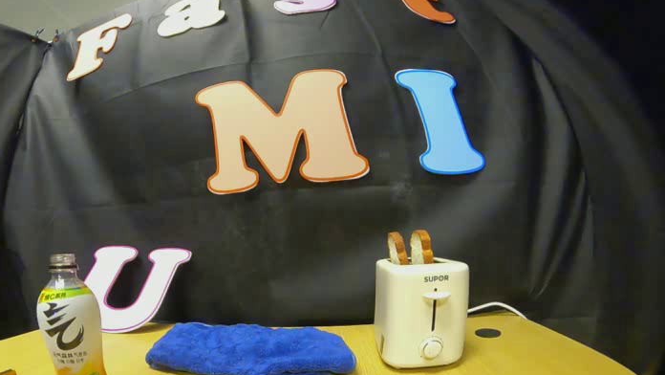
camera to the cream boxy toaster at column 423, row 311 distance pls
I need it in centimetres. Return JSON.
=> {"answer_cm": 38.6}
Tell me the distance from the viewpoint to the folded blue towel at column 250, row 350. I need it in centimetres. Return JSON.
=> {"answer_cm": 39.3}
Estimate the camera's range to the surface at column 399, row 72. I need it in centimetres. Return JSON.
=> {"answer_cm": 76.8}
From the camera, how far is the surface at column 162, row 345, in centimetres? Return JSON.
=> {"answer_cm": 36.5}
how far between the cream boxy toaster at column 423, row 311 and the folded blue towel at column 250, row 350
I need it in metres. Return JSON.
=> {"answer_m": 0.274}
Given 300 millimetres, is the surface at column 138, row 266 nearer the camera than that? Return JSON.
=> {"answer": false}
